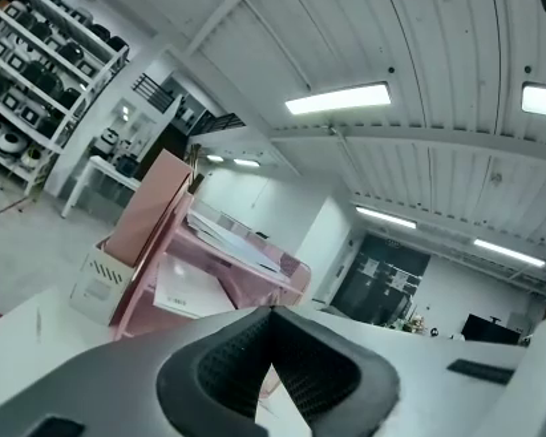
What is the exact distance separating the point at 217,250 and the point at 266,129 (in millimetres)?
3693

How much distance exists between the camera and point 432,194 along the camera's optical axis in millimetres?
2733

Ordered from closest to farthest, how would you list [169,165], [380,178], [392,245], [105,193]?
[169,165], [105,193], [380,178], [392,245]

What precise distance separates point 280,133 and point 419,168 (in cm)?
232.7

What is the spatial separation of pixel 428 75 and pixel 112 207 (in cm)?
398.7

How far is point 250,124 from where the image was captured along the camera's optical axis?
11.027ft

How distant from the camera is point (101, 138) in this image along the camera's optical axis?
4.670 m

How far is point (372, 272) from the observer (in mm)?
4622

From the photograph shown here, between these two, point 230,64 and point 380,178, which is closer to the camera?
point 230,64

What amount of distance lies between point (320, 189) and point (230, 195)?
2732mm

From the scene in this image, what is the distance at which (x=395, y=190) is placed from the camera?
10.713 ft

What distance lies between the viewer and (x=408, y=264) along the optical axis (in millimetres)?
4206

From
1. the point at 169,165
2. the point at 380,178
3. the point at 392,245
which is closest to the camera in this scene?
the point at 169,165

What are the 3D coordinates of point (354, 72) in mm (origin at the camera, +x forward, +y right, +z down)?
(1691, 843, -1496)

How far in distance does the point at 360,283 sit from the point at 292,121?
4.060m

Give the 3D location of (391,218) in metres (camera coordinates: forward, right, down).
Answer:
(3.278, 2.098, 0.017)

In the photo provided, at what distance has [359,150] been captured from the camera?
286.1cm

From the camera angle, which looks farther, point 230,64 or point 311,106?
point 230,64

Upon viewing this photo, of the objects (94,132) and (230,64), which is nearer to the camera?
(94,132)

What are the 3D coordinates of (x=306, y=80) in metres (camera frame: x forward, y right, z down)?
(2.101, 0.408, -1.667)

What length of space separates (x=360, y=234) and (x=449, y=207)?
2.254 meters

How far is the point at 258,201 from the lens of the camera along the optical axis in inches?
195.12

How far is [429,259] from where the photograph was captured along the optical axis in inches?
158.18
